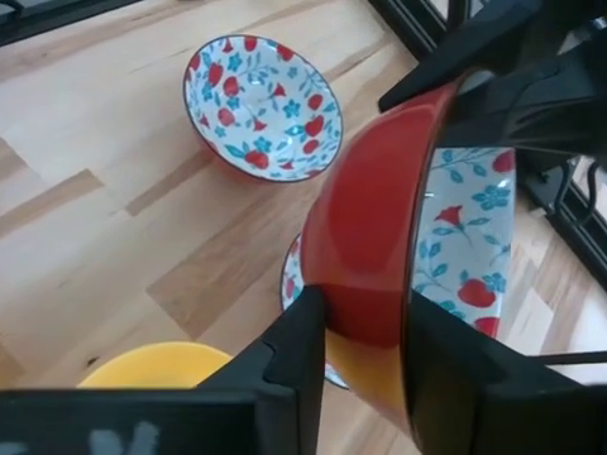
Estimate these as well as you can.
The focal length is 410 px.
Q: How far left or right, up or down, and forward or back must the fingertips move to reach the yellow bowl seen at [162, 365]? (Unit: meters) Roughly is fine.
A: Approximately 0.10 m to the left, 0.10 m down and 0.09 m forward.
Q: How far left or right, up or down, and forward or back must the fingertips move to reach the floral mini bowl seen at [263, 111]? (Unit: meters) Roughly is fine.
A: Approximately 0.06 m to the left, 0.03 m up and 0.26 m forward.
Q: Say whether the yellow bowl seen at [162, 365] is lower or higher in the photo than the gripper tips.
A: The yellow bowl seen at [162, 365] is lower in the photo.
